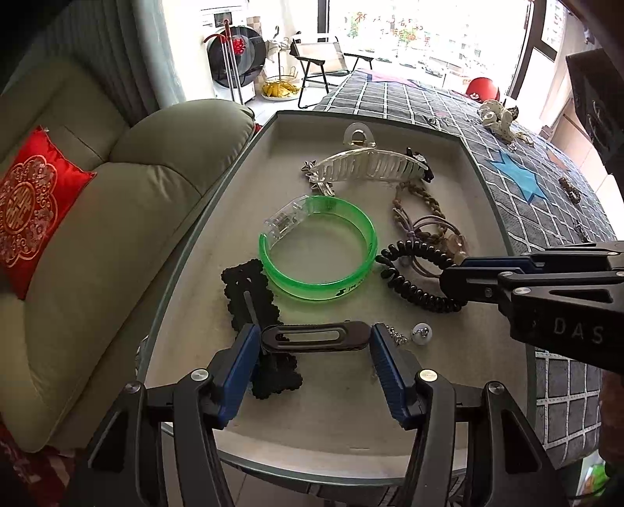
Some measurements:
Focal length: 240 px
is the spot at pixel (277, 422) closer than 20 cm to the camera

Yes.

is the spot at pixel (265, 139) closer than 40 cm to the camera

Yes.

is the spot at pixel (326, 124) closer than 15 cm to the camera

No.

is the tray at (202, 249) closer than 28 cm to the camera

Yes.

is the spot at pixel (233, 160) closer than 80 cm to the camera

Yes.

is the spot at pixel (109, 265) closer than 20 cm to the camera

No.

